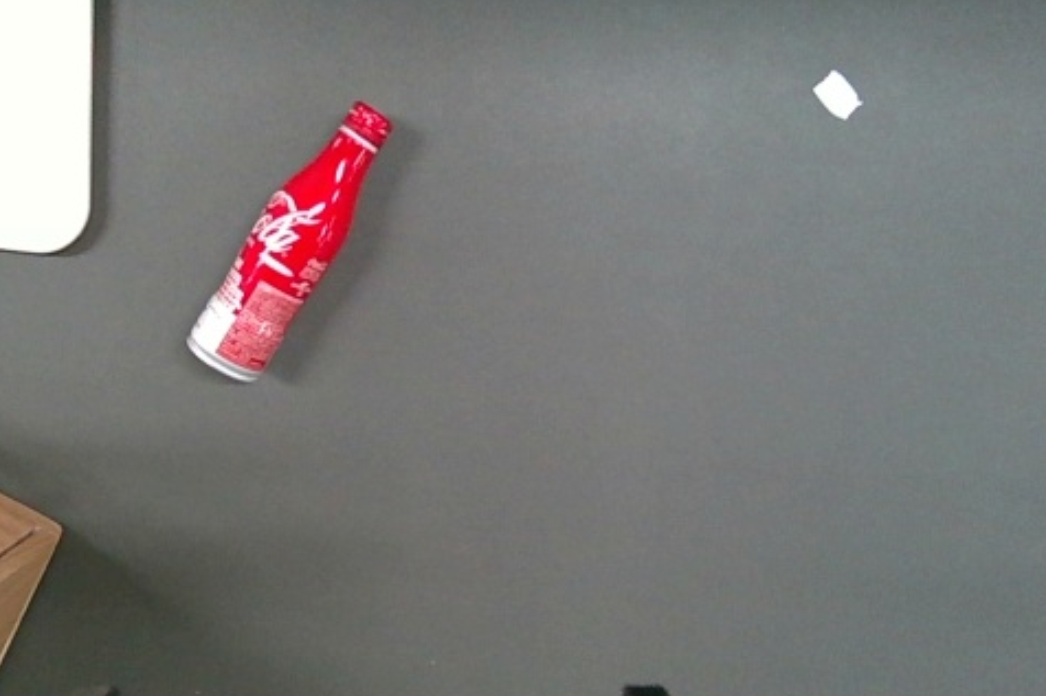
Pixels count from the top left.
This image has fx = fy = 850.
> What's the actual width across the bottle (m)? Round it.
Approx. 0.05 meters.
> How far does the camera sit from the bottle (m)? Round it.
Approx. 0.51 meters.
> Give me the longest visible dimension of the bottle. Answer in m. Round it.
Approx. 0.19 meters.
